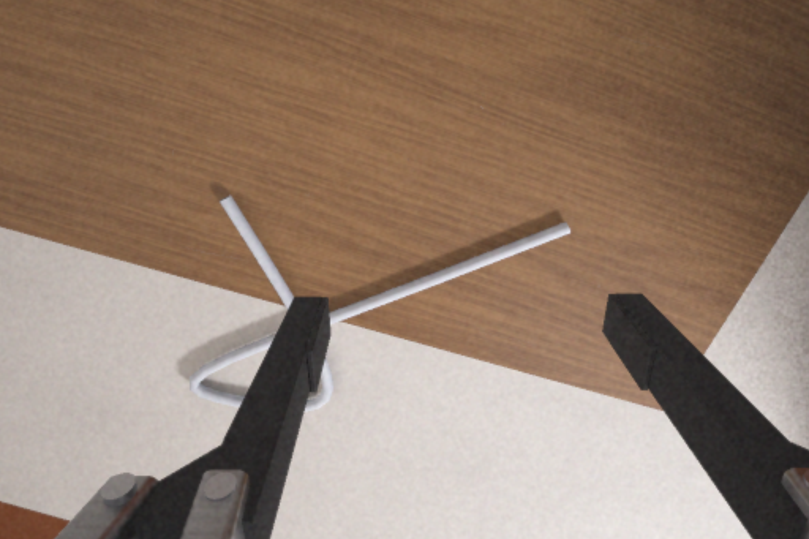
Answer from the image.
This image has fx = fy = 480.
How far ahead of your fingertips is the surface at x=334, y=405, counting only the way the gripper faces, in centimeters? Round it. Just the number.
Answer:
12
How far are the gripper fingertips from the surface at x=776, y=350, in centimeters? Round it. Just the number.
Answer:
27
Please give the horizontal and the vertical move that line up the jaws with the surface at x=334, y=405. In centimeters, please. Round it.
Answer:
left by 6, down by 14
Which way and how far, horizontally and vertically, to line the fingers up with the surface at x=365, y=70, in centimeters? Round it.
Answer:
left by 3, up by 5
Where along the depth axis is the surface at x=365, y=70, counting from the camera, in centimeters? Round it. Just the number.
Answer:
22
